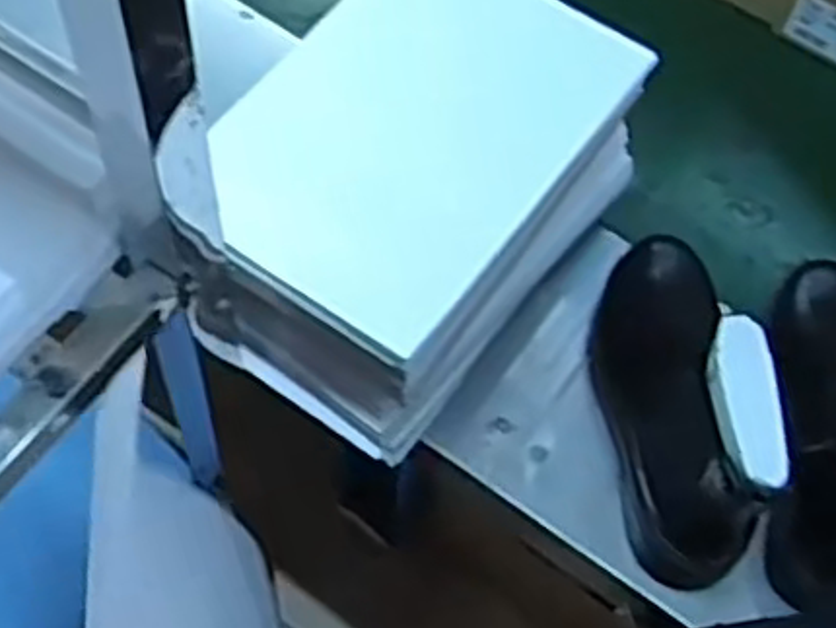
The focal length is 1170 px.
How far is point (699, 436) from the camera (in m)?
0.731
